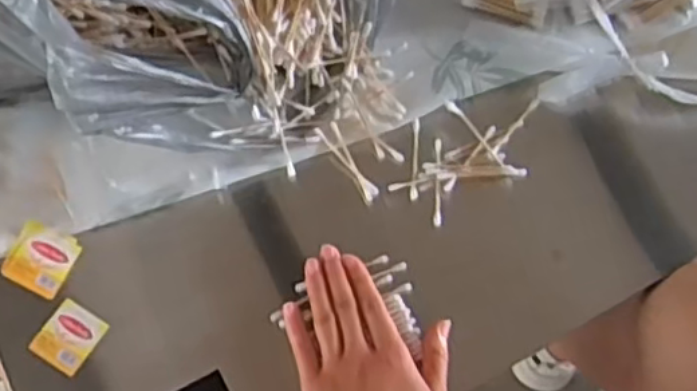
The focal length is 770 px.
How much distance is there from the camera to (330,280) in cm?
57.1

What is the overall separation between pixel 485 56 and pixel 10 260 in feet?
1.345

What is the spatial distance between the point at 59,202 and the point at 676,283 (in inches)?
18.64

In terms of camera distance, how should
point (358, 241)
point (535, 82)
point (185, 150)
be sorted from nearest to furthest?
point (185, 150) → point (535, 82) → point (358, 241)

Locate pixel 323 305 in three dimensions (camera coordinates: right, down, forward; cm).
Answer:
(-1.8, 8.1, 56.0)

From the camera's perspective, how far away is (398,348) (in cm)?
53.7

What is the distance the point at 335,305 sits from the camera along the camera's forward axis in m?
0.559

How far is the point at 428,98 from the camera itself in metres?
0.636

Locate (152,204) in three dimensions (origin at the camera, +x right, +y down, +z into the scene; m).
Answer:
(-0.151, 0.007, 0.592)

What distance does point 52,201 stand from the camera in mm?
582

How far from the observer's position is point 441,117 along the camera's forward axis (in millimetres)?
663

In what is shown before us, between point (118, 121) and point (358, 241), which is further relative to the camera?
point (358, 241)

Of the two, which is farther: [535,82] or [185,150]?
[535,82]

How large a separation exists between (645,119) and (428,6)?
0.724 feet

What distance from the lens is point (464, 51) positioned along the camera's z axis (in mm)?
651

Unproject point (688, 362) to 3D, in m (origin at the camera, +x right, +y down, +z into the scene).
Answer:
(0.247, 0.121, 0.559)

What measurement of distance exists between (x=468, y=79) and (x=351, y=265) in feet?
0.619

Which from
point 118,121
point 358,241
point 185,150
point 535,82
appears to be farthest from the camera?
point 358,241

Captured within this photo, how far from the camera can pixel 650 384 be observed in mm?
582

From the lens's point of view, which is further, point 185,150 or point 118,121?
point 185,150

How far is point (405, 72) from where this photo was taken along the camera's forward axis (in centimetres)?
64.2

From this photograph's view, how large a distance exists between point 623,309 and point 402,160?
0.785ft

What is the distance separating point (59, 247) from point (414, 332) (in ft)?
0.895
